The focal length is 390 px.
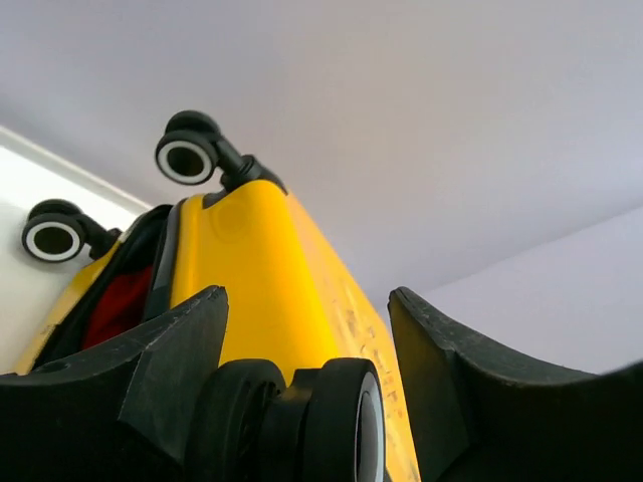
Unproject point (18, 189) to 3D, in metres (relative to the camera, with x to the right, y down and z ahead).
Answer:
(-0.345, -0.062, 0.438)

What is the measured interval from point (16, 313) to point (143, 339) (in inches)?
15.41

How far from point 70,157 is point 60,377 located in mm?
553

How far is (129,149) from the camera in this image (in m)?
0.52

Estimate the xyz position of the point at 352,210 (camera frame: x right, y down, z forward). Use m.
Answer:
(0.051, -0.063, 0.714)

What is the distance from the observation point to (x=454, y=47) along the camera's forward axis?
478mm

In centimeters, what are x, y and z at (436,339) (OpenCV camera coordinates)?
(2.6, 2.2, 9.0)

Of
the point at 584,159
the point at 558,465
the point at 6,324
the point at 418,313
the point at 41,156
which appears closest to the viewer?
the point at 558,465

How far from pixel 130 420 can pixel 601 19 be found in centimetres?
63.8

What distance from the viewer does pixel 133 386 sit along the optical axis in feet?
0.25

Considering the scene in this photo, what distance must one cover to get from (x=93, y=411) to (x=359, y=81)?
0.50 meters

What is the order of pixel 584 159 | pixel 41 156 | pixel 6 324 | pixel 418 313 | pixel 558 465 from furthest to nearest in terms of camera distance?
1. pixel 584 159
2. pixel 41 156
3. pixel 6 324
4. pixel 418 313
5. pixel 558 465

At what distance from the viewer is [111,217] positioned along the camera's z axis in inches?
21.01

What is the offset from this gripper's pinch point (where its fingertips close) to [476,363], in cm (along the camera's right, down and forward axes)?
(3.4, 0.6, -7.7)

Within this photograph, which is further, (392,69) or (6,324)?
(392,69)

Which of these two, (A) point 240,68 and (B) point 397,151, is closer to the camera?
(A) point 240,68

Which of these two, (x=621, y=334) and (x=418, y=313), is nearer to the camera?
(x=418, y=313)

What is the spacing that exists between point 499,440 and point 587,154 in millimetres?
799

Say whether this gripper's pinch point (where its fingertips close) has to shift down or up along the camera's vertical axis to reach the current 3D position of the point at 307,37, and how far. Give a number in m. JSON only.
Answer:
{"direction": "up", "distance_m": 0.248}

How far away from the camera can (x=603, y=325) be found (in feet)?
2.67

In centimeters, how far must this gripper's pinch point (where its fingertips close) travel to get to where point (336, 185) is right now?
51.6

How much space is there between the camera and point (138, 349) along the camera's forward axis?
8.4 centimetres

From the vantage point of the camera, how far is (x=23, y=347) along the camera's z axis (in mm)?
372

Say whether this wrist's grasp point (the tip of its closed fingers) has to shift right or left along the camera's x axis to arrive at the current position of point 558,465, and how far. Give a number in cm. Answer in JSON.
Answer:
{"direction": "right", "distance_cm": 3.6}

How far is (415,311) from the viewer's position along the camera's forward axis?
0.367 ft

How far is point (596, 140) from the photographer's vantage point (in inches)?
26.36

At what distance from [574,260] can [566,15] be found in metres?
0.60
